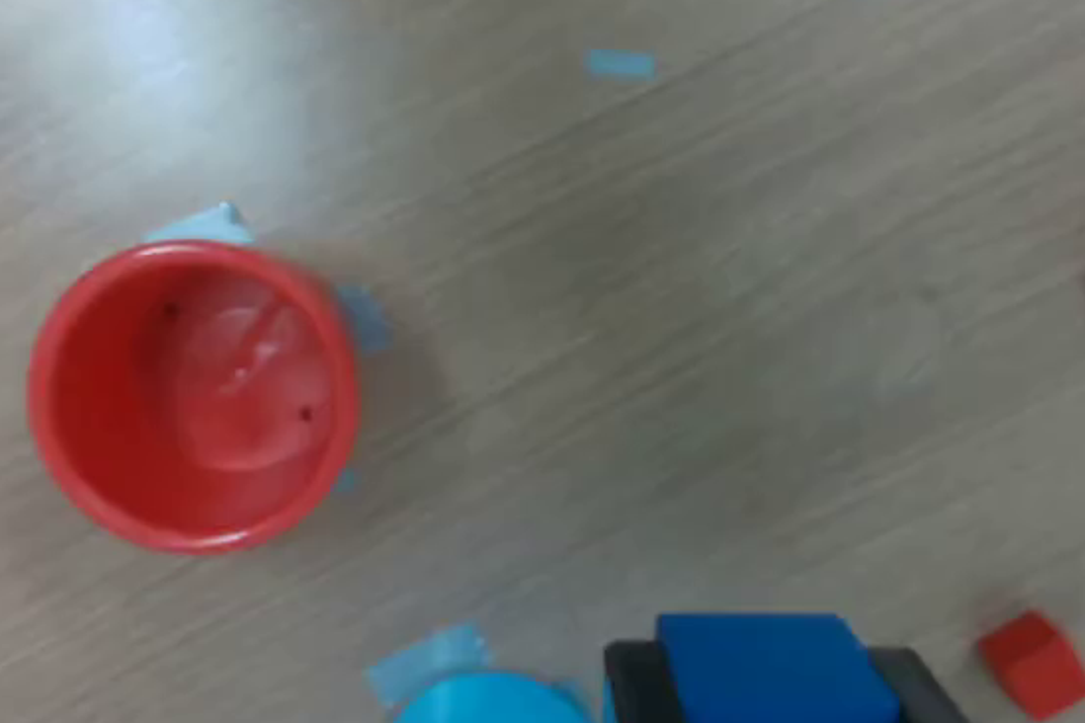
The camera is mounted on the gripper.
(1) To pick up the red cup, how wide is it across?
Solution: 9.5 centimetres
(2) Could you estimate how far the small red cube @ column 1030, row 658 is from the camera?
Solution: 42.8 centimetres
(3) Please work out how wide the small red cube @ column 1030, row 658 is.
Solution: 2.7 centimetres
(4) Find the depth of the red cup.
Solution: 42.4 centimetres
